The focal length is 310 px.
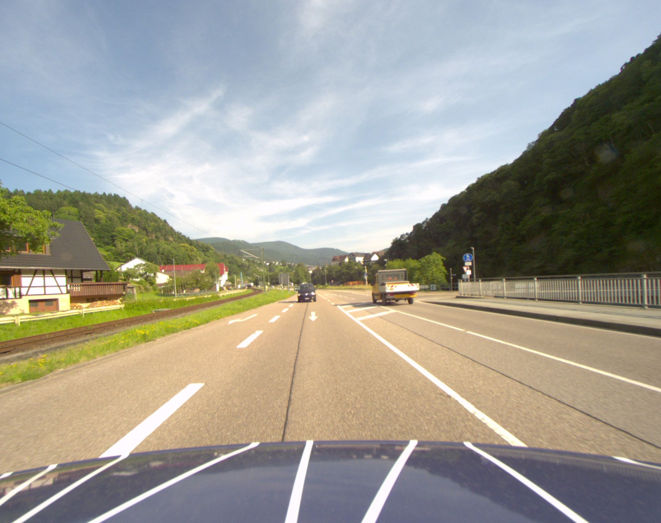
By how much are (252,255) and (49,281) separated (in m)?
25.7

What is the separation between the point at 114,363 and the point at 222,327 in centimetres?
613

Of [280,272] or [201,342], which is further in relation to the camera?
[280,272]

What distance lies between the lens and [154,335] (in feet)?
30.8

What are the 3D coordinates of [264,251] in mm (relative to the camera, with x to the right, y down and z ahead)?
(-10540, -1397, 48197)

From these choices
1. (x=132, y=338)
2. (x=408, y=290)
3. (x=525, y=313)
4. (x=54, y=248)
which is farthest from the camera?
(x=54, y=248)

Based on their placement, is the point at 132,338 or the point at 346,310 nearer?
the point at 132,338

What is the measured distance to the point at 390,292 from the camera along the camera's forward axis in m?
18.4

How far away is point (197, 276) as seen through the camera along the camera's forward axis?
231ft

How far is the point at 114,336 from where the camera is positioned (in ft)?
31.9

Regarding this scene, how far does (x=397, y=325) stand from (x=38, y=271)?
3090 centimetres

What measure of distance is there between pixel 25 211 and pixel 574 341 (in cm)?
2813

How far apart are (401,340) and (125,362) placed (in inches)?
283

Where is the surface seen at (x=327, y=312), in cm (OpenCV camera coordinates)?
(-24, 315, 1888)

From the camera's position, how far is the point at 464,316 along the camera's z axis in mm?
13531

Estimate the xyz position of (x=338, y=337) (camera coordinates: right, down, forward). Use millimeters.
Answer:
(212, 2415, 9613)

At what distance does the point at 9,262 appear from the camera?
75.9 ft

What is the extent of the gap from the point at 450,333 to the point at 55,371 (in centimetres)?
1001

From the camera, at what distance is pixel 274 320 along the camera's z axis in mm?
15367

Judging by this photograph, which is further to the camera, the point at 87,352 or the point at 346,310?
the point at 346,310

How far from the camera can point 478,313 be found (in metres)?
14.6

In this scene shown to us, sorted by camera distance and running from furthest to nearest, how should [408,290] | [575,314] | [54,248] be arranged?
1. [54,248]
2. [408,290]
3. [575,314]

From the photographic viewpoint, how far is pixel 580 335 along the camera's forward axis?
8717 mm
